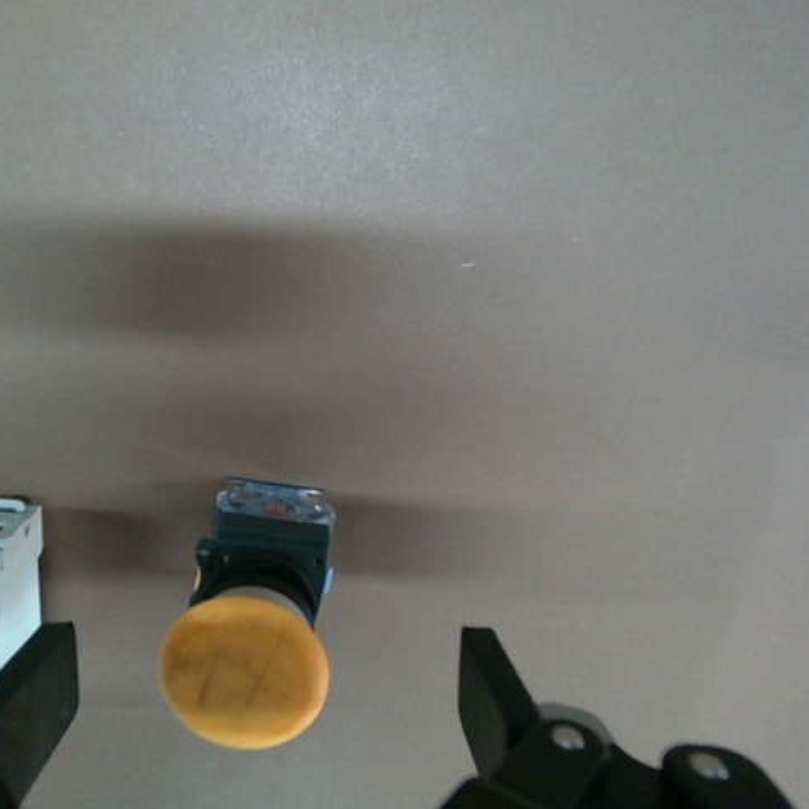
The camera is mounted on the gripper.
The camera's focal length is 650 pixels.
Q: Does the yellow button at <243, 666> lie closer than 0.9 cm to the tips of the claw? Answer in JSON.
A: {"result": false}
